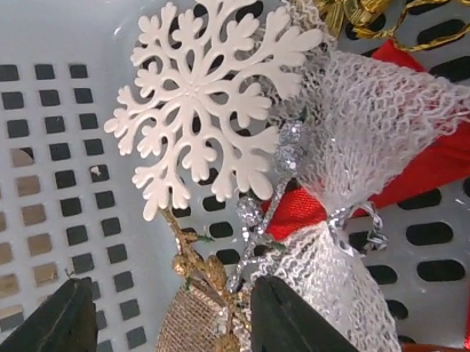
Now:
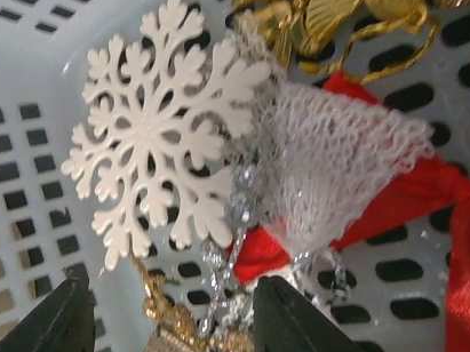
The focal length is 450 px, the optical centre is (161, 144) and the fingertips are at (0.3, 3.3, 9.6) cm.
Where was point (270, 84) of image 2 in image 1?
[320, 52]
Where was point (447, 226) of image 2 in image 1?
out of view
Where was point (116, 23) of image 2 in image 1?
out of view
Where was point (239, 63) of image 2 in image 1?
[292, 30]
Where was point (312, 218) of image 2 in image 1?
[352, 177]
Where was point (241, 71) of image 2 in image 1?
[293, 37]
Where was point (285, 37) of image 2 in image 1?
[338, 9]
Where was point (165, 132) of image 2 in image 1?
[213, 94]
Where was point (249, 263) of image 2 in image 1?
[283, 222]
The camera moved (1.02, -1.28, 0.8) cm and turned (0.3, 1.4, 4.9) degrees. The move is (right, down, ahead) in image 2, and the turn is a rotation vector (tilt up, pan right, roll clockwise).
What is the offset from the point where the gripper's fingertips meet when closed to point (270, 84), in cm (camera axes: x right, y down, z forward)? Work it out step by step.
Match in image 1: (320, 52)
Lens distortion: small
Without the rotation = (320, 52) rotated by (-0.3, -1.4, -4.9) degrees = (299, 43)
Parallax in y = 43 − 84 = -41 px
Pixels from centre = 43 − 144 = -101 px
Depth = (focal length × move down − pixels from centre × move ahead) ÷ parallax = (450 × (-1.28) − (-101) × 0.8) ÷ (-41) = (-576 − (-80.8)) ÷ (-41) = -495.2 ÷ (-41) = 12.1 cm
Right of the camera = (x − centre x) × depth ÷ focal length = (270 − 161) × 12.1 ÷ 450 = 2.9 cm
Down from the camera = (y − centre y) × depth ÷ focal length = (84 − 144) × 12.1 ÷ 450 = -1.6 cm
From the fingertips = (right, down, depth) − fingertips = (2.9, -1.6, 12.1) − (0.3, 3.3, 9.6) = (2.6, -4.9, 2.5) cm
Is that point where the fingertips would close? no
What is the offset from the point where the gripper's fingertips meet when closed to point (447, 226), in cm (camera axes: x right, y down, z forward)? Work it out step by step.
Match in image 1: out of view, so can't triangulate
Depth by eye ≈ 9.9 cm
Right of the camera = (x − centre x) × depth ÷ focal length = (447 − 161) × 9.9 ÷ 450 = 6.3 cm
Down from the camera = (y − centre y) × depth ÷ focal length = (226 − 144) × 9.9 ÷ 450 = 1.8 cm
From the fingertips = (right, down, depth) − fingertips = (6.3, 1.8, 9.9) − (0.3, 3.3, 9.6) = (6.0, -1.5, 0.3) cm
Is that point where the fingertips would close? no
